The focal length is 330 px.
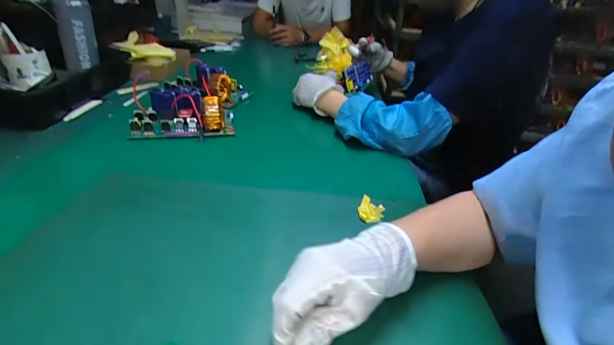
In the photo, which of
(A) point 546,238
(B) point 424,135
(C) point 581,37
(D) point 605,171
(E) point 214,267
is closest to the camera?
(D) point 605,171

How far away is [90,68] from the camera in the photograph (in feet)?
2.675

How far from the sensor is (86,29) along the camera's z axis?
77.2 centimetres

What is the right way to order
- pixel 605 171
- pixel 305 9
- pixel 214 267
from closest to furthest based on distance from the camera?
pixel 605 171 < pixel 214 267 < pixel 305 9

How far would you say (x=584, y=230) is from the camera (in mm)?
264

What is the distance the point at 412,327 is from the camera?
313mm

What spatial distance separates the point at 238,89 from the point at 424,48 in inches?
19.16

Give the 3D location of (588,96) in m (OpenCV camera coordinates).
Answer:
(0.234, -0.063, 0.277)

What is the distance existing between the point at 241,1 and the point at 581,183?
94.17 inches

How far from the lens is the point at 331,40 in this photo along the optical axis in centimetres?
134.4

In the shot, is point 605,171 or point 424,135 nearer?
point 605,171

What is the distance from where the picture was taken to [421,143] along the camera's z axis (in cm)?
60.6

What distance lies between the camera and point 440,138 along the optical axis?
23.64 inches

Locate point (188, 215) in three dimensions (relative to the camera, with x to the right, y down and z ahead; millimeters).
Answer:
(-153, 55, 429)

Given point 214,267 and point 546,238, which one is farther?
point 214,267

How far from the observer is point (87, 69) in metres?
0.812

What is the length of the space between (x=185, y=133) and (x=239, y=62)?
2.485 ft

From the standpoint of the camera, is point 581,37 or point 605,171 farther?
point 581,37

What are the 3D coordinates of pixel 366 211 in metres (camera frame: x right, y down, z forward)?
(0.083, 0.054, 0.463)

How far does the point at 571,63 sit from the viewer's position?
4.149ft

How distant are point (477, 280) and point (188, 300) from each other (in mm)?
314

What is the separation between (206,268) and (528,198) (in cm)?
33.5

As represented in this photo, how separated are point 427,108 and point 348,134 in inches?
5.89
